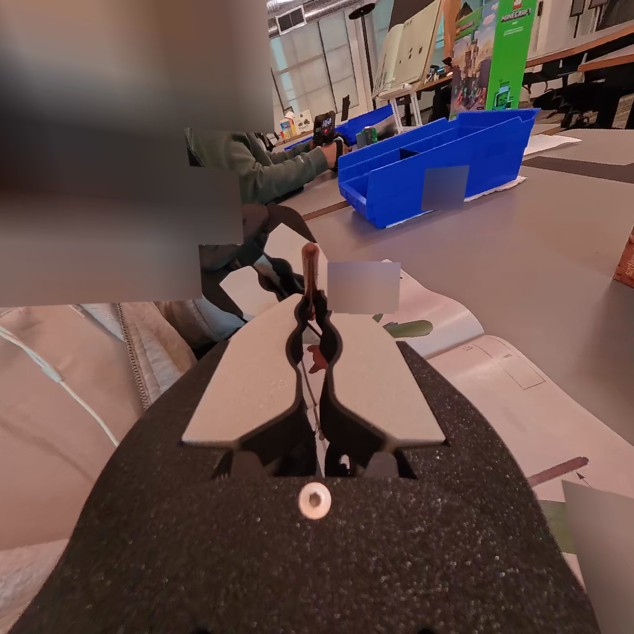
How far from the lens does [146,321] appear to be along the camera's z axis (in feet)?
0.826

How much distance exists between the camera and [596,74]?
5.389ft

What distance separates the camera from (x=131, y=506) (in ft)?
0.170

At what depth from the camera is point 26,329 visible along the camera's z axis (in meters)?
0.183

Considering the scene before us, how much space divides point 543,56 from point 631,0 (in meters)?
1.028

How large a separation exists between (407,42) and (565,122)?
6.518ft

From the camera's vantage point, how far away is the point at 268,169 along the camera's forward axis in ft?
2.711

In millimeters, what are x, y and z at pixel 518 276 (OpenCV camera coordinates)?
(222, -45, 293)

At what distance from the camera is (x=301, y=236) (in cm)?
18.6

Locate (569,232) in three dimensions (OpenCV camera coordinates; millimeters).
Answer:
(308, -103, 325)

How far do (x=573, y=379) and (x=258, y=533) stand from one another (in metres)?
0.246

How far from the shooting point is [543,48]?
162.39 inches

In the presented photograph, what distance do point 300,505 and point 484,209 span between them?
0.519m

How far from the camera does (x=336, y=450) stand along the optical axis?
200mm

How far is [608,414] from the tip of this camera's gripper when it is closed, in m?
0.204

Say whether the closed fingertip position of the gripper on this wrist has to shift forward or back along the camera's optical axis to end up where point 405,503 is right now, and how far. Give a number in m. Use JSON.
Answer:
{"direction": "back", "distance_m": 0.094}

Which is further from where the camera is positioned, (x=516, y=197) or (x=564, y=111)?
(x=564, y=111)

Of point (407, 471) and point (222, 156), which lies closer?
point (407, 471)

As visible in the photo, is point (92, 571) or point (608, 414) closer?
point (92, 571)

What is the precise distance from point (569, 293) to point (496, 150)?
1.034 ft

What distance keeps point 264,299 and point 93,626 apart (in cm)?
14.6

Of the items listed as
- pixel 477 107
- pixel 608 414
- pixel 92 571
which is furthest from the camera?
pixel 477 107

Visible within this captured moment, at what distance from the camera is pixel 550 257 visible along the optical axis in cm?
30.0

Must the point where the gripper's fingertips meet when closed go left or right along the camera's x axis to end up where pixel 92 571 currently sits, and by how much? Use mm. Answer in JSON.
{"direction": "left", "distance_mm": 35}

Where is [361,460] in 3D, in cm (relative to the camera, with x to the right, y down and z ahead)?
(1.2, 3.9, 7.2)

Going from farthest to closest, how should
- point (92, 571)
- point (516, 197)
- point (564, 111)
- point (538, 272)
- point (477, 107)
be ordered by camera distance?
point (564, 111) > point (477, 107) > point (516, 197) > point (538, 272) > point (92, 571)

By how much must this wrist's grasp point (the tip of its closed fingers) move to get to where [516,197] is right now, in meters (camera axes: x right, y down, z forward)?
(0.327, -0.185, 0.291)
